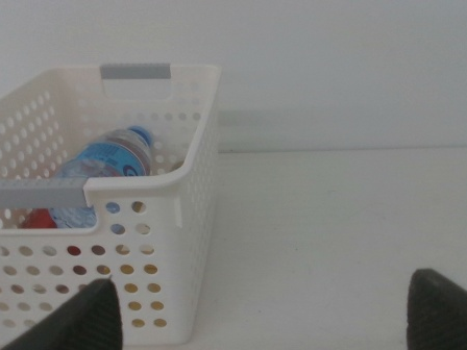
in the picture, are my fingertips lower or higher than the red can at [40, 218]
lower
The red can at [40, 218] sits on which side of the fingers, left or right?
left
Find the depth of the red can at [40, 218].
37 centimetres
